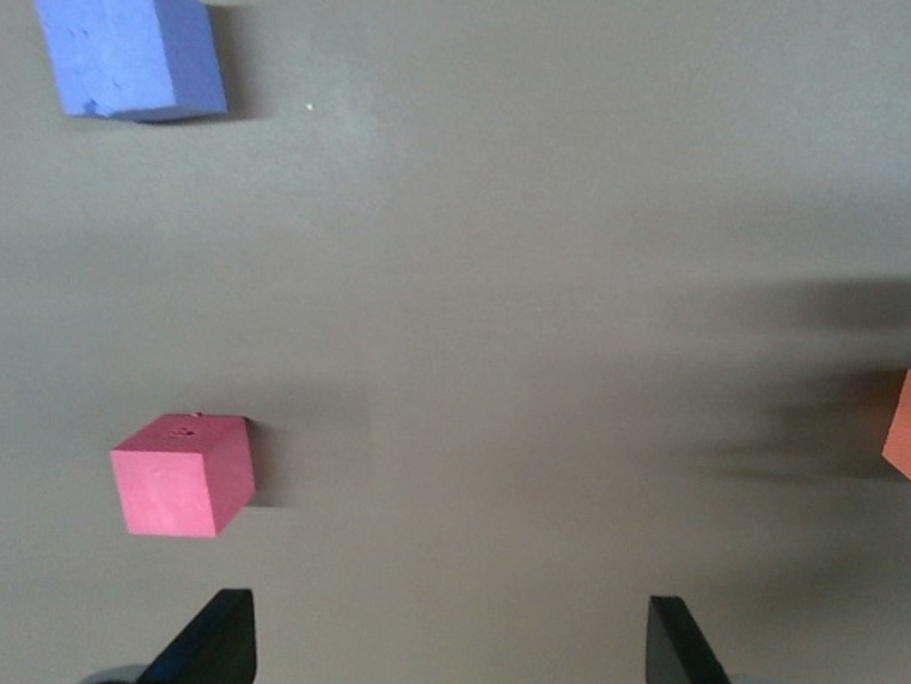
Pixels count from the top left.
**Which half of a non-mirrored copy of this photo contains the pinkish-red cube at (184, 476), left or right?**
left

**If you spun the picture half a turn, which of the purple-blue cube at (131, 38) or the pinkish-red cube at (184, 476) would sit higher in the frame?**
the pinkish-red cube

